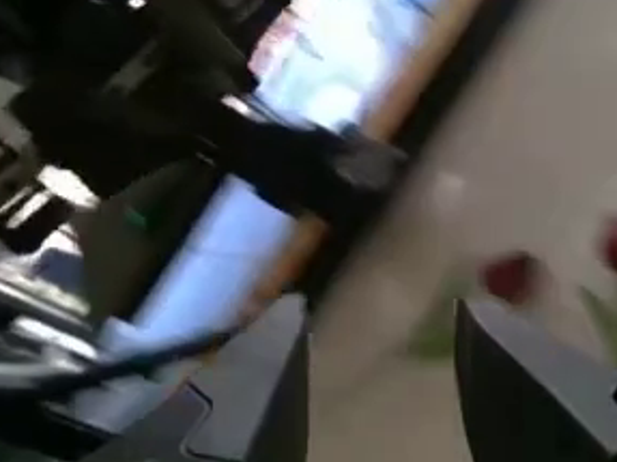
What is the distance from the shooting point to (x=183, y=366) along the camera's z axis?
2.472 feet

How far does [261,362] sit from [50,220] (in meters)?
0.259

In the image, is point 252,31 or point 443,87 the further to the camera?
point 443,87

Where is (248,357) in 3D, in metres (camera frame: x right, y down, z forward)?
(-0.007, 0.015, 0.082)

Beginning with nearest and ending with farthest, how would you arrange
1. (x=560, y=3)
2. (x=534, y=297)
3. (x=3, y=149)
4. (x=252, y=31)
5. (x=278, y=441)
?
(x=278, y=441) < (x=3, y=149) < (x=252, y=31) < (x=534, y=297) < (x=560, y=3)

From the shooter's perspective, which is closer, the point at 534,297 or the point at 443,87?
the point at 534,297

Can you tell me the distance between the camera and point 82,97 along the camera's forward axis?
28.8 cm

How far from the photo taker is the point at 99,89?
29.5 cm

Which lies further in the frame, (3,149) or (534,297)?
(534,297)

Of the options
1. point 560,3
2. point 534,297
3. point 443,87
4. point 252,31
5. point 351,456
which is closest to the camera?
point 252,31

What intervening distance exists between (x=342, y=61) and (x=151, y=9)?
9.896 ft

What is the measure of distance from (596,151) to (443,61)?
0.284 m

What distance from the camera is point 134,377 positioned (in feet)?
2.400

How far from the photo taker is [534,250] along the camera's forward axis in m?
0.564

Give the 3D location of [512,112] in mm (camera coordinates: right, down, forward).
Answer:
(201, -117, 673)

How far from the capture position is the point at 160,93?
315 mm

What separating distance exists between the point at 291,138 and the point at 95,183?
41.9cm

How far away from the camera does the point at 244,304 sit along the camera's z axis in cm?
92.5

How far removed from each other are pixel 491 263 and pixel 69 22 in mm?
398

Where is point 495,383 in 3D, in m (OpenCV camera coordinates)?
(0.023, 0.019, 0.085)

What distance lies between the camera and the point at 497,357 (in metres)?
0.084

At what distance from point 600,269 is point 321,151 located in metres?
0.321

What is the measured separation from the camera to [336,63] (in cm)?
327.6
